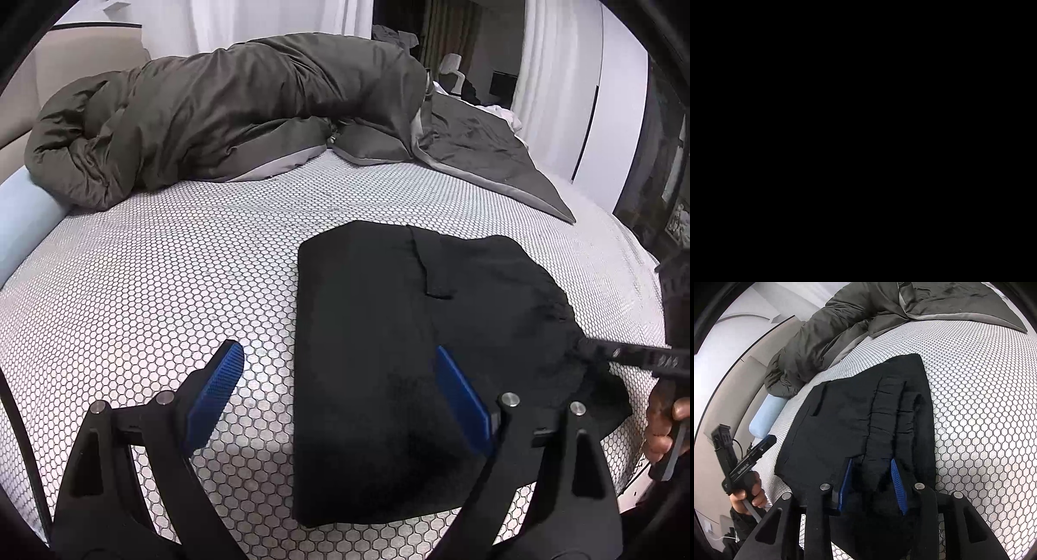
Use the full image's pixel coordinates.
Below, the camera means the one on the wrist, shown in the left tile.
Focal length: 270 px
Operator: How far does the camera sit from the spot at pixel (382, 334)?
Robot: approx. 173 mm
Operator: How far into the scene is the spot at pixel (402, 148), counting from the camera?
Robot: approx. 625 mm
Operator: Straight-line distance, the spot at pixel (183, 396) to the spot at pixel (337, 385)?
Robot: approx. 97 mm
Operator: What's the camera's distance to the spot at pixel (558, 371)?
Robot: approx. 133 mm
Operator: For my depth test, please say which of the spot at pixel (436, 163) and the spot at pixel (208, 401) is the farther object.
Robot: the spot at pixel (436, 163)
Operator: Which is at less depth: the spot at pixel (337, 385) or the spot at pixel (183, 396)?
Robot: the spot at pixel (183, 396)
